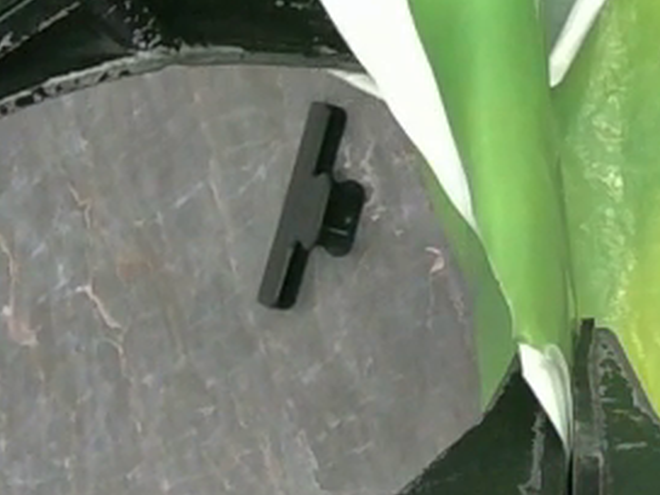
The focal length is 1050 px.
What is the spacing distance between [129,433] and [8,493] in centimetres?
9.6

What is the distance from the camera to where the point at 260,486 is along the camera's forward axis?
0.522 m

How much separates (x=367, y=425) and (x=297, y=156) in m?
0.133

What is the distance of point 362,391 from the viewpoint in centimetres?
49.2

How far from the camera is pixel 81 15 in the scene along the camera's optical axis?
0.188 meters

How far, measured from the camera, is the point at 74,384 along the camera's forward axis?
2.005 ft

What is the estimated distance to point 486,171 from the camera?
0.427ft

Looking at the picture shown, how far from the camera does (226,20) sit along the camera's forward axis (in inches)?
7.90

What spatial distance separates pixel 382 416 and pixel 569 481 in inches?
15.56

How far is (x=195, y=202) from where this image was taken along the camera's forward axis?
0.573 metres

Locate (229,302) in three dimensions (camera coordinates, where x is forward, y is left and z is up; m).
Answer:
(0.550, 0.046, -0.027)

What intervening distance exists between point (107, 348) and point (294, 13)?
41.9 centimetres

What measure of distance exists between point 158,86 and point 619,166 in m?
0.462

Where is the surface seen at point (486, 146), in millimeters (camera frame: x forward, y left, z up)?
(131, -20, 13)

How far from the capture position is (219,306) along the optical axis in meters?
0.553

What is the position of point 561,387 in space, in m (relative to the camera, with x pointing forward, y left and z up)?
(0.115, -0.026, -0.016)

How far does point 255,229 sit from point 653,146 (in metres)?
0.385

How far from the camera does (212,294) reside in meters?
0.557
